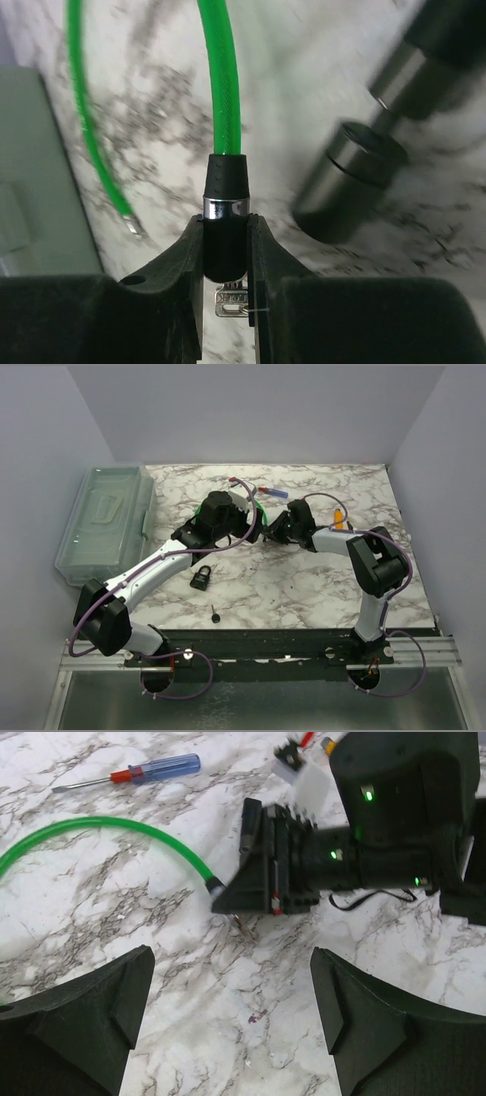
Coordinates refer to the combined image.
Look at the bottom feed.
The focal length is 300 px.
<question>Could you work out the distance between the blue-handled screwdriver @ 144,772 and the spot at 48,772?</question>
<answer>The blue-handled screwdriver @ 144,772 and the spot at 48,772 are 131mm apart.</answer>
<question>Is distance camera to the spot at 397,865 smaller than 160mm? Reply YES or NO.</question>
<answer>NO.</answer>
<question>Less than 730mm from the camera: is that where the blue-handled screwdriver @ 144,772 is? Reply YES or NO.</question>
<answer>YES.</answer>
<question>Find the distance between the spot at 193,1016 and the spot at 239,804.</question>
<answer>As the crow flies, the spot at 193,1016 to the spot at 239,804 is 287mm.</answer>
